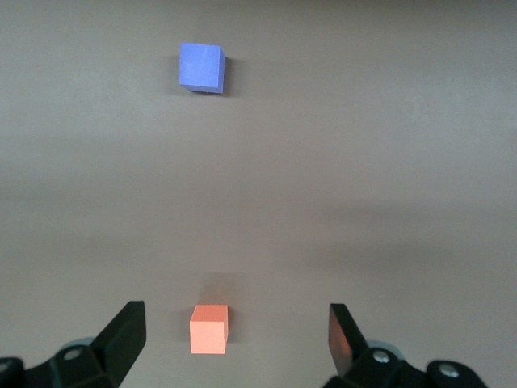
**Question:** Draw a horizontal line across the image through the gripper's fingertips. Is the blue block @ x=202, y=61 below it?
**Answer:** no

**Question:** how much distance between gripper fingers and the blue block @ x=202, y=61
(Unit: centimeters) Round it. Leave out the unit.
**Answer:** 41

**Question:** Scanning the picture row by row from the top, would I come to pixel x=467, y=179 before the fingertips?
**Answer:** yes

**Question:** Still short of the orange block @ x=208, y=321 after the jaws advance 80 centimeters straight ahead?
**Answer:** no

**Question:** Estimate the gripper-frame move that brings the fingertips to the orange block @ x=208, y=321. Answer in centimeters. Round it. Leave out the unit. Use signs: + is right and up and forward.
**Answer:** -8, -21, 36

